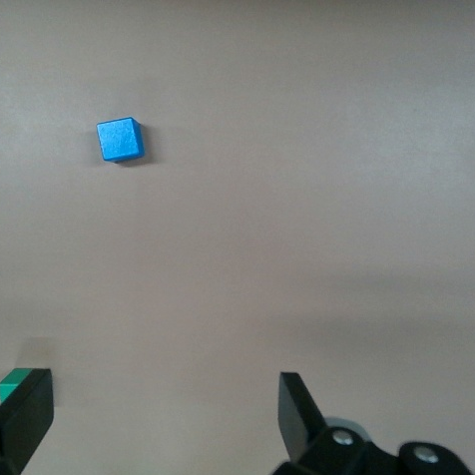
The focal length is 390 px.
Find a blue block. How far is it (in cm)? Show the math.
Location: (120, 135)
Opposite edges: (100, 144), (141, 136)
Span in the image = sqrt((141 - 100)^2 + (144 - 136)^2) = 42 px
Actual span ≈ 5.5 cm
Depth = focal length * actual span / span in the image = 390 * 5.5 / 42 = 51.1 cm
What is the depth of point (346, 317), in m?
0.580
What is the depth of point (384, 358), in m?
0.588
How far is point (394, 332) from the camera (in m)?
0.580
